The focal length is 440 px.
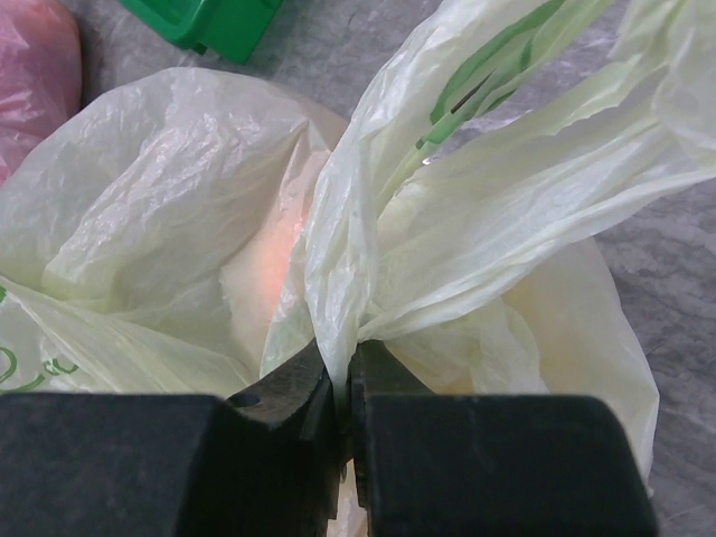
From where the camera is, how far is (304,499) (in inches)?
2.53

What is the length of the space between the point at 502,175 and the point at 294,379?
8.7cm

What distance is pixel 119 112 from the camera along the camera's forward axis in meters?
0.191

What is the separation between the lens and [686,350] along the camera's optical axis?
0.637ft

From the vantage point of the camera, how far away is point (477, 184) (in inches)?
5.29

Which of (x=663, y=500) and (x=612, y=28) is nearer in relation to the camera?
(x=663, y=500)

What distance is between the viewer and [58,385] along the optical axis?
180 mm

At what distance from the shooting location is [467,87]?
0.112 meters

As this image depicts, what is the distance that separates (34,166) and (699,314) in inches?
11.89

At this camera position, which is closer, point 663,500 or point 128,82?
point 663,500

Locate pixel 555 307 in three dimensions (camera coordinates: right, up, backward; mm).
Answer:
(81, -18, -189)

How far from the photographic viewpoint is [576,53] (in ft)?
0.752

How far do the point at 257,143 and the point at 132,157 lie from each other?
59 mm

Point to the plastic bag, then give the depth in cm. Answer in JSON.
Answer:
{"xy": [167, 168], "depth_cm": 18.2}

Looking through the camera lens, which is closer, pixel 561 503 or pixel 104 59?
pixel 561 503

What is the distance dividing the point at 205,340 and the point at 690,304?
221 millimetres

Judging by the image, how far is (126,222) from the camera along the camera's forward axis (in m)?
0.181

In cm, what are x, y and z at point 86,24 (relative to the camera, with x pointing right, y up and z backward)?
(-29.6, 25.6, -45.9)
